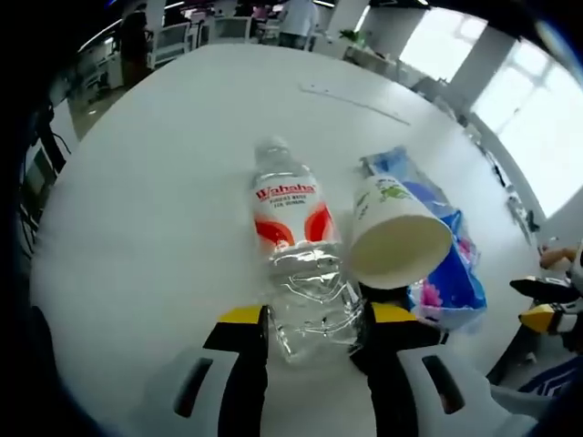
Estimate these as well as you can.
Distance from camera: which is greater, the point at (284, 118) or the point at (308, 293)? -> point at (284, 118)
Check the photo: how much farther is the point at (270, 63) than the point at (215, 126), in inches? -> 7.6
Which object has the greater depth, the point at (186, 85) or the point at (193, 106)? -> point at (186, 85)
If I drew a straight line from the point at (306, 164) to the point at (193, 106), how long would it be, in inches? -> 8.4
